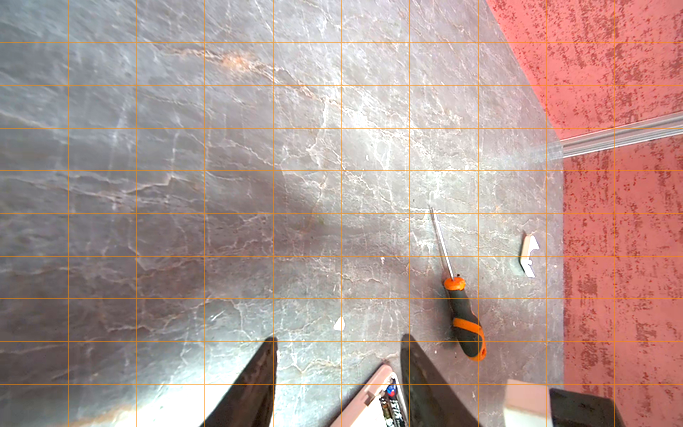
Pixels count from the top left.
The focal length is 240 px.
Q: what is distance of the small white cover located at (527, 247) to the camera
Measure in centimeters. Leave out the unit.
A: 38.4
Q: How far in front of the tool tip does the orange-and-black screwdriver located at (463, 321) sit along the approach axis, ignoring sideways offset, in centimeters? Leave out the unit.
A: 10.7
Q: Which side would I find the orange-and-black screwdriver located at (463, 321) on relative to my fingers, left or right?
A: right
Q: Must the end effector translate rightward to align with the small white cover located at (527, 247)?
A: yes
